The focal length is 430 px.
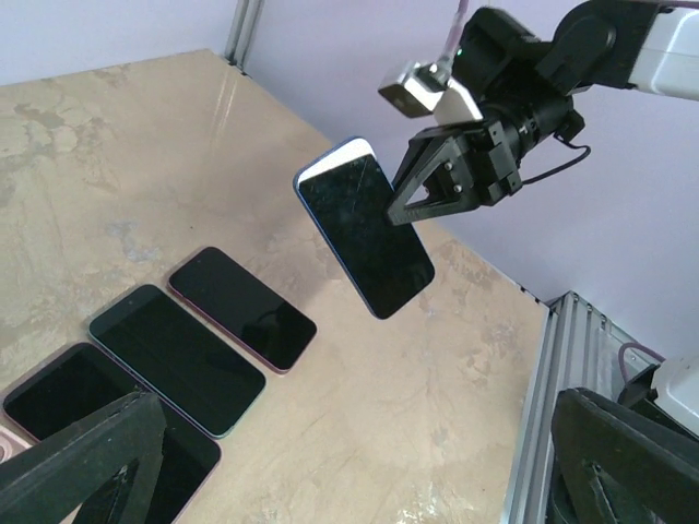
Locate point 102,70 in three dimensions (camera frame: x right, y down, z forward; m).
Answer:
(-0.332, -0.258, 0.563)

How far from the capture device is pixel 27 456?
0.065 metres

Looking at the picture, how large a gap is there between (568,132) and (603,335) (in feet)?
1.468

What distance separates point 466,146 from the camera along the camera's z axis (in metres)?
0.343

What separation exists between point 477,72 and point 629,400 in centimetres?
35.5

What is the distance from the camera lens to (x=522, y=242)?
2.369 ft

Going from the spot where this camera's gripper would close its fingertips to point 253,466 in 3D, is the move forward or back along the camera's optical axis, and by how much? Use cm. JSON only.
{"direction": "forward", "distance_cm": 24.8}

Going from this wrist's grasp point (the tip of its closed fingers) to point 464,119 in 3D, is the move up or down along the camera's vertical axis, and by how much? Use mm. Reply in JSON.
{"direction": "up", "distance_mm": 152}

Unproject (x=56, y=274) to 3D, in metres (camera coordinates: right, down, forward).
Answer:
(-0.258, 0.010, 0.369)

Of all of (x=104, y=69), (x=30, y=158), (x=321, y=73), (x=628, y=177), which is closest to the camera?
(x=30, y=158)

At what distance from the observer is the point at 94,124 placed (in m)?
0.497

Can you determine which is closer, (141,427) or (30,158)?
(141,427)

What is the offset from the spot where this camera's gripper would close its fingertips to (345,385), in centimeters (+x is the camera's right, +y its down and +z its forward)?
(-0.7, 8.9, 33.2)

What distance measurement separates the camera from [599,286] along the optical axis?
28.04 inches

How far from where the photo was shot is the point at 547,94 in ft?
1.222

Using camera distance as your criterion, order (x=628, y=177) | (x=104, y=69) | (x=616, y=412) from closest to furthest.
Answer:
(x=616, y=412), (x=104, y=69), (x=628, y=177)

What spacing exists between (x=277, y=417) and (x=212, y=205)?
0.844ft

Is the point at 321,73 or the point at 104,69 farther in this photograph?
the point at 321,73

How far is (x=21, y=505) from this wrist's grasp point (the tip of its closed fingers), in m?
0.060

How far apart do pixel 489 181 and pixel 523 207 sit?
15.16 inches

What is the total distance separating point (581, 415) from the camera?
8.4 centimetres

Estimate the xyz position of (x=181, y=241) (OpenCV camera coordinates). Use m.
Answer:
(-0.179, -0.023, 0.450)

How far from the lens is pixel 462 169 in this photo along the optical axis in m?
0.347

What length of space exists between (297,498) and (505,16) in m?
0.448

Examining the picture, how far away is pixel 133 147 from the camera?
1.645ft

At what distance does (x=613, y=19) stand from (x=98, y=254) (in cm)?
47.2
